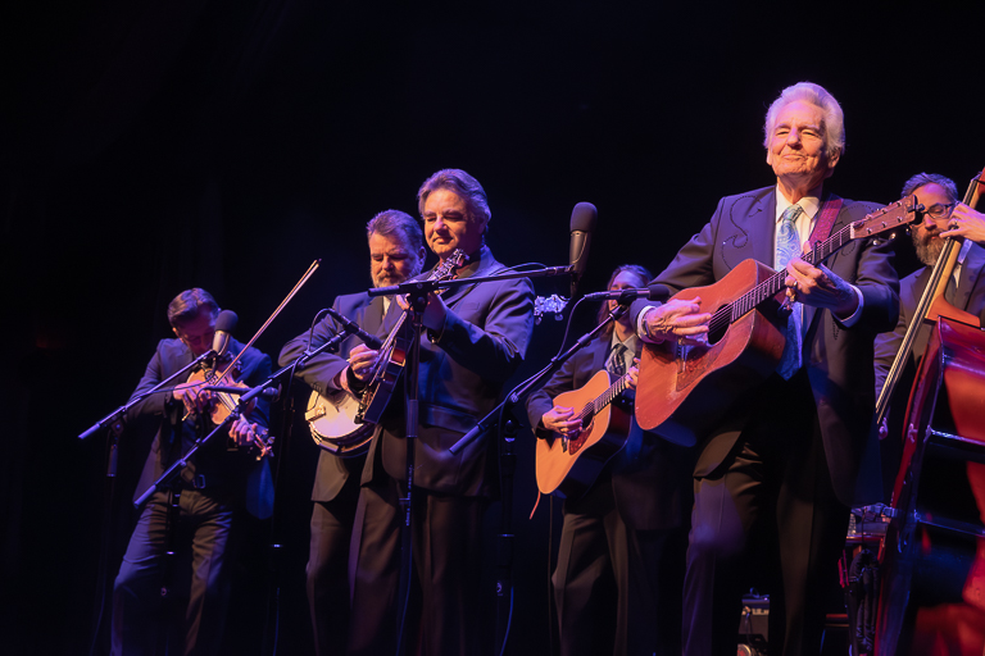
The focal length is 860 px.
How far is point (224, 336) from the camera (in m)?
4.945
